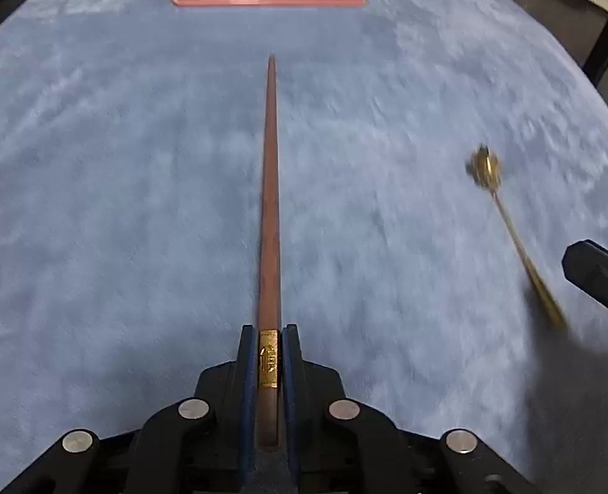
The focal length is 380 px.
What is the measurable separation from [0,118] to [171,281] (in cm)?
18.8

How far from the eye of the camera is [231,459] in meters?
0.064

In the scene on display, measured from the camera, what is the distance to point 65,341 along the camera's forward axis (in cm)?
13.3

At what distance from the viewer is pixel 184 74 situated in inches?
8.79

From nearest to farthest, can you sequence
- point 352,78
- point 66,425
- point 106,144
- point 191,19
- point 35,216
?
1. point 66,425
2. point 35,216
3. point 106,144
4. point 352,78
5. point 191,19

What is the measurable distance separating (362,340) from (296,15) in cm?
27.6

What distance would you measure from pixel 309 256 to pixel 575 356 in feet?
0.517

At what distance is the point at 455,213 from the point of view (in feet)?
0.642

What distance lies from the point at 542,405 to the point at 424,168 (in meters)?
0.144

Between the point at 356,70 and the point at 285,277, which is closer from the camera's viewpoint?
the point at 285,277

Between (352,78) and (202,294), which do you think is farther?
(352,78)

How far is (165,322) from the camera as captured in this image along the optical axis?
0.145 metres

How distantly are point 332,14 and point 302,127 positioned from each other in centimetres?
16.7

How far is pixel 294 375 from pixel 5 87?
0.296 metres

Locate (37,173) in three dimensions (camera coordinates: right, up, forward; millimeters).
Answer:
(-147, 41, 171)

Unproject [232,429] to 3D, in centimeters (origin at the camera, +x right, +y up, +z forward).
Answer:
(-1.4, -3.9, 7.2)

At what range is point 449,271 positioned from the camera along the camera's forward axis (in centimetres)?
17.7

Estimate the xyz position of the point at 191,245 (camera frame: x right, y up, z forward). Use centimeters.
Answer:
(-5.0, 0.1, 16.4)

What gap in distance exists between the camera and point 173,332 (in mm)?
144

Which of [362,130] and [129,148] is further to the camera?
[362,130]

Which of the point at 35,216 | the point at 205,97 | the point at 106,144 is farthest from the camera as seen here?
the point at 205,97

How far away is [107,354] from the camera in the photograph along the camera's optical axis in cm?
13.4

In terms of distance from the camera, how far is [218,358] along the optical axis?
0.142m
